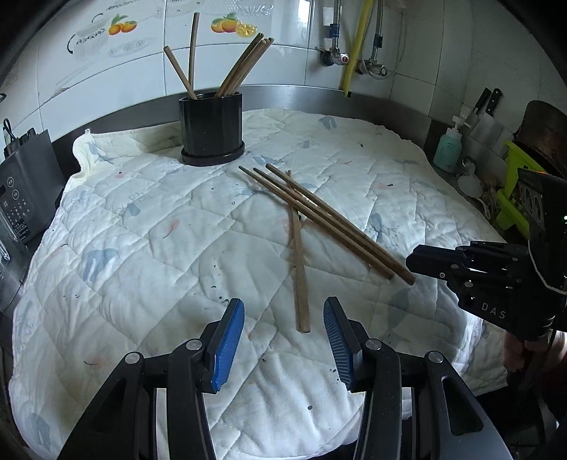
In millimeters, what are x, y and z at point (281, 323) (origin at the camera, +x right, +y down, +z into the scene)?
(-2, 55, 148)

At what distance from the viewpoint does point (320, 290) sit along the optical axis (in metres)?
0.169

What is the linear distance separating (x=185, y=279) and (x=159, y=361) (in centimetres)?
10.5

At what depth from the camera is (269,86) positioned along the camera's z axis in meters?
0.394

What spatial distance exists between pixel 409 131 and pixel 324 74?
305 millimetres

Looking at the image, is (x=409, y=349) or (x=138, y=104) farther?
(x=138, y=104)

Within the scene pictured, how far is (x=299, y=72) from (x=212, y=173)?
36.8 centimetres

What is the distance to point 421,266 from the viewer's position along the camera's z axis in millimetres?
165

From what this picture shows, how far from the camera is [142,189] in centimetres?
25.9

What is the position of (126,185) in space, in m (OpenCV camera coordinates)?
(-0.246, -0.094, 0.267)

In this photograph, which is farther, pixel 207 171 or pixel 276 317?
pixel 207 171

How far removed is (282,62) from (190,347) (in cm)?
56.0

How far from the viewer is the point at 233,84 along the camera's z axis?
23.4 centimetres

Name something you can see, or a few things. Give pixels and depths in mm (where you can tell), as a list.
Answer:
- knife (487, 106)
- quilted cloth (149, 248): 185 mm
- black holder (212, 131): 283 mm

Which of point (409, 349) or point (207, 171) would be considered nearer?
point (409, 349)

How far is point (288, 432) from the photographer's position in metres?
0.096

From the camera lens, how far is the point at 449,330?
14.5 centimetres

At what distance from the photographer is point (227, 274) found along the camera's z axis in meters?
0.173
